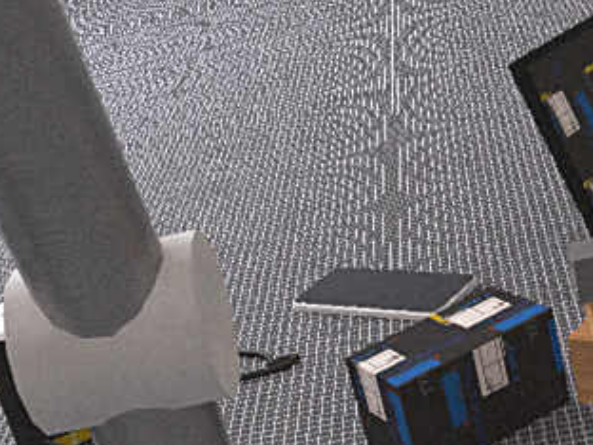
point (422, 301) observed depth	1.13 m
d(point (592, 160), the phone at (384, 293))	0.21 m
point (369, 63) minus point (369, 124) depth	0.26 m
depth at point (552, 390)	0.92 m
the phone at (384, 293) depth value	1.16 m
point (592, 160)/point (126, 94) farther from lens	point (126, 94)
